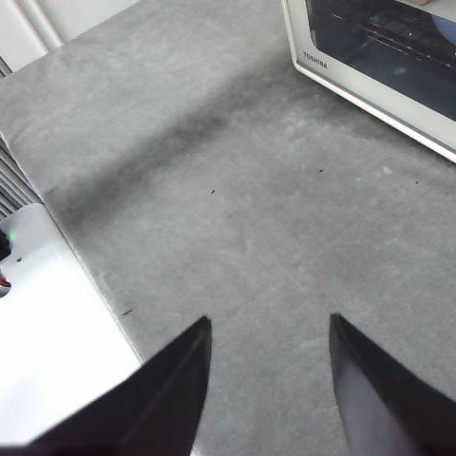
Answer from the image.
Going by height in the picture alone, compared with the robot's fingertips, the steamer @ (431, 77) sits higher.
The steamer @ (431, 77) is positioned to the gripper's right.
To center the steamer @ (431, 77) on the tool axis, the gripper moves 138 millimeters right and 58 millimeters up.
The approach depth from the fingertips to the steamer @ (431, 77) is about 279 millimeters.
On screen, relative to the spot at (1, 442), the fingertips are higher.
